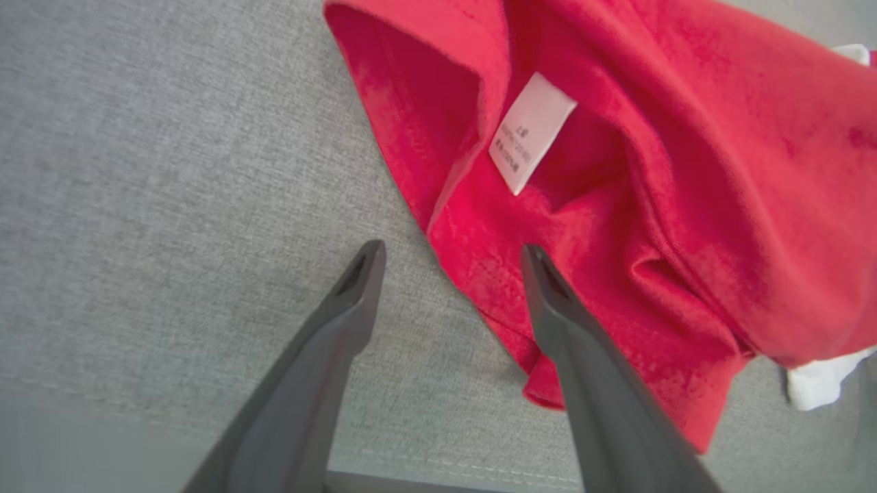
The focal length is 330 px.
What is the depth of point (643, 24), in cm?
8.9
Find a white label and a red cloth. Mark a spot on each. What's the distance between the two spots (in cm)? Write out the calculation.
White label: at (540, 110), depth ≈ 9.4 cm
Red cloth: at (695, 204), depth ≈ 8.5 cm
Offset in the image plane ≈ 4.7 cm
Depth offset = 9.4 − 8.5 = 0.9 cm
Straight-line distance = √(offset in the image plane² + depth offset²) = √(4.7² + 0.9²) = 4.8 cm
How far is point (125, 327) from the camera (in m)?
0.091
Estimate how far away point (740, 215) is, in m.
0.081
